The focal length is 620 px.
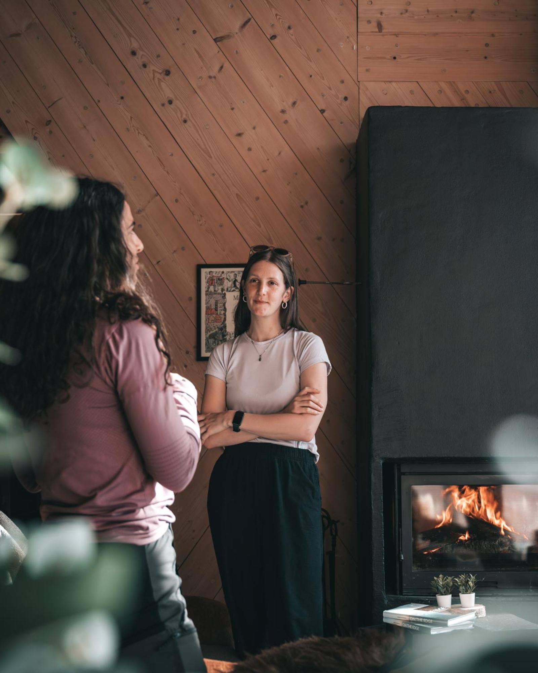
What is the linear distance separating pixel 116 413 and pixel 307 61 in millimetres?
2853

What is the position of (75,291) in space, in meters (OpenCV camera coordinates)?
(-0.32, -0.08, 1.04)

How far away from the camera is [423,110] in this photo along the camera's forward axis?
2904 millimetres

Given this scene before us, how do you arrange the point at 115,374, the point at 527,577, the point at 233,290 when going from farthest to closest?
the point at 233,290 > the point at 527,577 > the point at 115,374

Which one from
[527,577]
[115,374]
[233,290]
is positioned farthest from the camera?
[233,290]

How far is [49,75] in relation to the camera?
3346mm

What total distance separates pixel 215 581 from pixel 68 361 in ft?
7.87

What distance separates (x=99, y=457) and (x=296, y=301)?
155 cm

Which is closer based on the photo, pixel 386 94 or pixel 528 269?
pixel 528 269

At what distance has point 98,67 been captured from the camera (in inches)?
132

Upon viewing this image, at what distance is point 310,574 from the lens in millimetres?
2180

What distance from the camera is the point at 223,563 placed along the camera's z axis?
220cm

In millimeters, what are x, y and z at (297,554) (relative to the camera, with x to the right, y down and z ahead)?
(98, 760, 2164)

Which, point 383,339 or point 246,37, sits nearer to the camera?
point 383,339

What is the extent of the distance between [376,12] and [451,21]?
16.5 inches

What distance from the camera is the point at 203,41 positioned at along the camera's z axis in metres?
3.36

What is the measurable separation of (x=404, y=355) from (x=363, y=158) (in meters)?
1.01

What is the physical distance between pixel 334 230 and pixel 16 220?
2.36m

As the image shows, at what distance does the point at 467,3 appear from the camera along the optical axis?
3.40 meters

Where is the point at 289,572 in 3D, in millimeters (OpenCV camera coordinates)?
(69, 813, 2139)

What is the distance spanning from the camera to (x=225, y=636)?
2586 mm

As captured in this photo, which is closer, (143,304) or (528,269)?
(143,304)

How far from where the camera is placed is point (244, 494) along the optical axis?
7.15 feet
